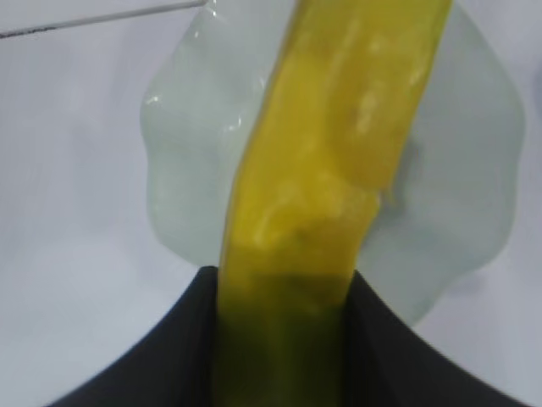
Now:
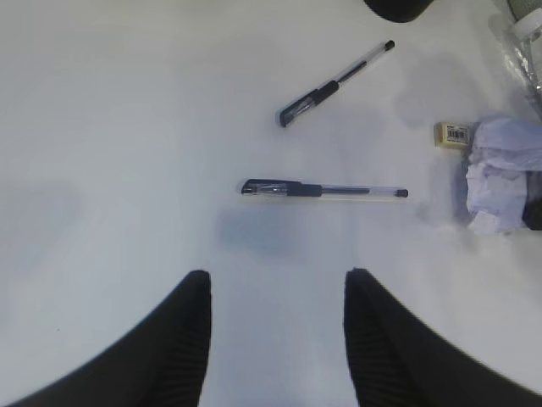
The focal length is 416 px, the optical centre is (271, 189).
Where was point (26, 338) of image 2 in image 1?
out of view
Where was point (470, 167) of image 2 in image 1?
out of view
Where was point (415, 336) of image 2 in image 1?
on the gripper
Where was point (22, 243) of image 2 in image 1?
out of view
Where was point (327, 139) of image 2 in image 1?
out of view
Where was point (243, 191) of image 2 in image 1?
out of view
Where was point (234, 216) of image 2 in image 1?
out of view
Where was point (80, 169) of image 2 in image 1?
out of view
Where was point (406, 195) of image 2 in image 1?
out of view
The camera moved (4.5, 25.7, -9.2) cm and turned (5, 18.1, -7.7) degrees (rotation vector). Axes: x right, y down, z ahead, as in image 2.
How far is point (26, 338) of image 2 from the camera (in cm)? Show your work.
Same point in image 1: out of view, so can't triangulate
Estimated depth ≈ 27.1 cm
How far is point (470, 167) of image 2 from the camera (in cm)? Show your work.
Same point in image 1: out of view, so can't triangulate
Estimated depth ≈ 40.4 cm
